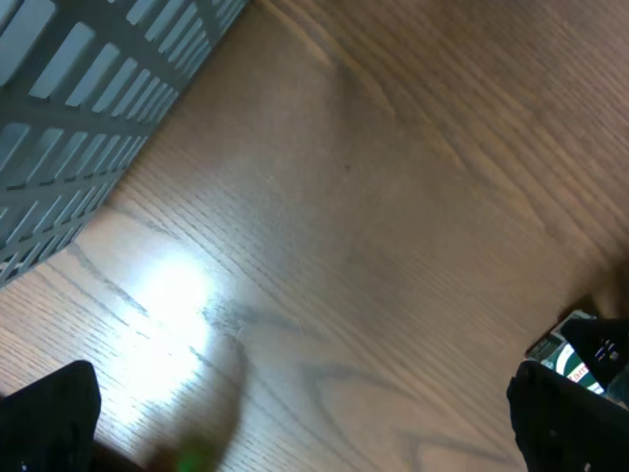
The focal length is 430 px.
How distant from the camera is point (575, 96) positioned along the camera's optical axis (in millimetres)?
350

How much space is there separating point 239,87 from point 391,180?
0.14 meters

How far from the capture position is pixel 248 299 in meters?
0.36

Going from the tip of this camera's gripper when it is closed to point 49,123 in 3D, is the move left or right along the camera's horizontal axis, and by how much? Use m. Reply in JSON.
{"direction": "left", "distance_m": 0.088}

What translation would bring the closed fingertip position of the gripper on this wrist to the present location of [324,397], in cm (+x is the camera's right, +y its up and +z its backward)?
(1.2, -10.9, -27.9)

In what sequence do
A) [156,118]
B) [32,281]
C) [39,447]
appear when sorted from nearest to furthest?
[39,447], [156,118], [32,281]

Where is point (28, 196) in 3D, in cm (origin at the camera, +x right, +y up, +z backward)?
(-11.6, 1.6, -16.7)

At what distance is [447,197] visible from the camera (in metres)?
0.36

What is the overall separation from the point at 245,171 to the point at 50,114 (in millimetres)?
204

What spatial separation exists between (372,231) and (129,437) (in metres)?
0.28

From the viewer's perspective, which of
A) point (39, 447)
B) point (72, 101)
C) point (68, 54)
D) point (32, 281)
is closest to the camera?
point (39, 447)

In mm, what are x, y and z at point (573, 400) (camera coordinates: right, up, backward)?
(46, -29, -76)

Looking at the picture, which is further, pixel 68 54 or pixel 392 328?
pixel 392 328

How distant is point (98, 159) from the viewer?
8.74 inches

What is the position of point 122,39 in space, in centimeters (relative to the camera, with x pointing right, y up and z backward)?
(-7.0, 7.2, -15.2)

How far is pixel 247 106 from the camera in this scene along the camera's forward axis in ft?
1.09

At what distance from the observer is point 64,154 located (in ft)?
0.57

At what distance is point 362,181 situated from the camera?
13.73 inches

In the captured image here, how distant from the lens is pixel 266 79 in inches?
13.06

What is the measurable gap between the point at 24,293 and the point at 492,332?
399mm

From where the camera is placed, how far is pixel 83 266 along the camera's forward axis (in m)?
0.34

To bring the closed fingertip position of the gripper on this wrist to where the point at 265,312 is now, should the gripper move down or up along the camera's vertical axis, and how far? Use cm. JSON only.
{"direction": "down", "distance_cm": 3.1}

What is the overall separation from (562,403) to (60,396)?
96 mm

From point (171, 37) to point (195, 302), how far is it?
0.22 metres

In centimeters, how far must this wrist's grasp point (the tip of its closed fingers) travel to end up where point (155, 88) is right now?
19.1

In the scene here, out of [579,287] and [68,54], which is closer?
[68,54]

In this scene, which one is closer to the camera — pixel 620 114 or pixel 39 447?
pixel 39 447
